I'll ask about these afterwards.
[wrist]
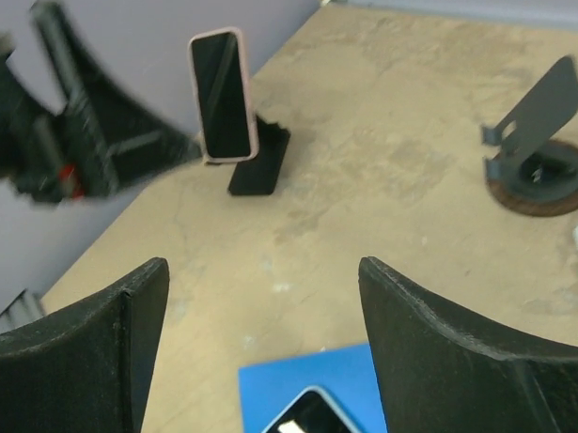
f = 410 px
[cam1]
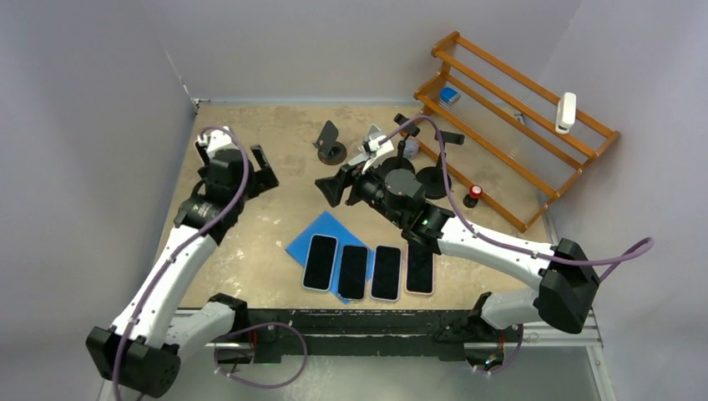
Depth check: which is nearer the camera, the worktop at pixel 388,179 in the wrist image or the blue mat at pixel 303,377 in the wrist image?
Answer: the blue mat
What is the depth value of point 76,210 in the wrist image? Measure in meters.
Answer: 0.630 meters
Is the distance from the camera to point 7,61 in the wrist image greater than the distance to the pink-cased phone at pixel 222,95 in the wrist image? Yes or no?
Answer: no
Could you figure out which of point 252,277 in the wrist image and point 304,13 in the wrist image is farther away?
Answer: point 304,13 in the wrist image
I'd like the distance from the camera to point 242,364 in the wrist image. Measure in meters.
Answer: 0.426 meters
